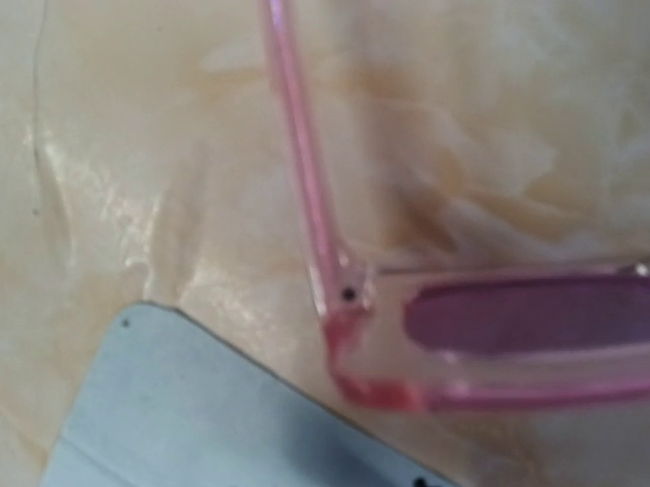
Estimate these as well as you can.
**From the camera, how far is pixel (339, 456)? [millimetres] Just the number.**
111

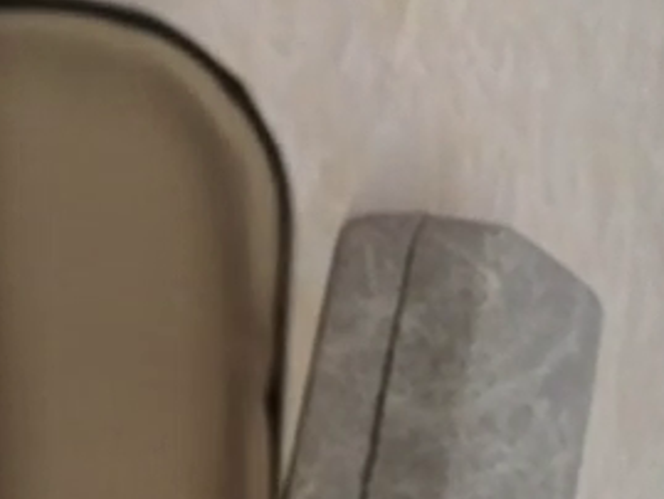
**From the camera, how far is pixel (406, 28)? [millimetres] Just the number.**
262

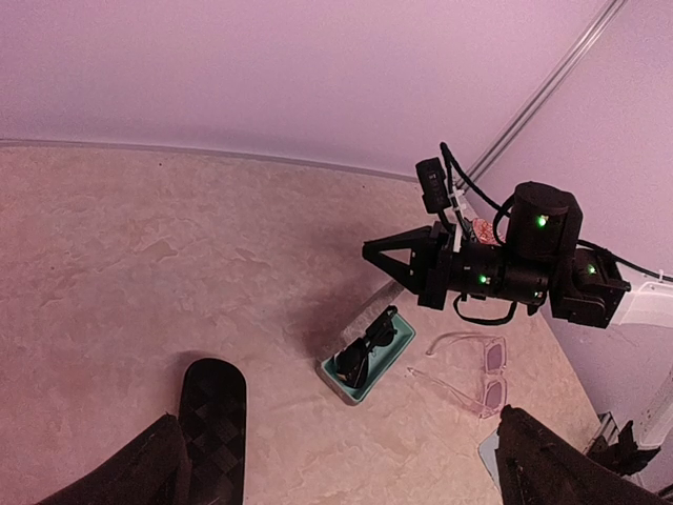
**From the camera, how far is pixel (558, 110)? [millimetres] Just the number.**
786

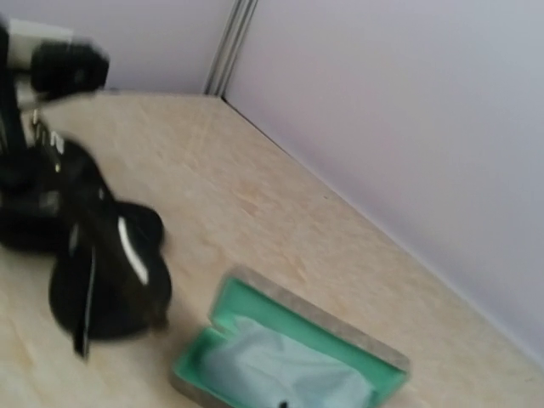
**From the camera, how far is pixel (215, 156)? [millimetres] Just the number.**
655

